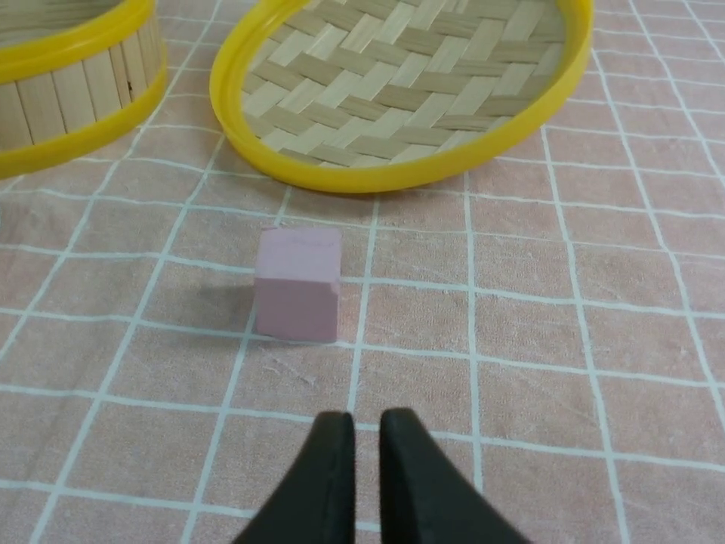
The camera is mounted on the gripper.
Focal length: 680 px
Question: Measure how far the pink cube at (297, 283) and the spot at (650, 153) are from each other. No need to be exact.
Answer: Approximately 26 cm

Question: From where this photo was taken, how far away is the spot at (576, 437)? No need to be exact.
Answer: Approximately 26 cm

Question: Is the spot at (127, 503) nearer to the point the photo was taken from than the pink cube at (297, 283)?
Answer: Yep

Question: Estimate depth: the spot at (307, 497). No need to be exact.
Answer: Approximately 9 cm

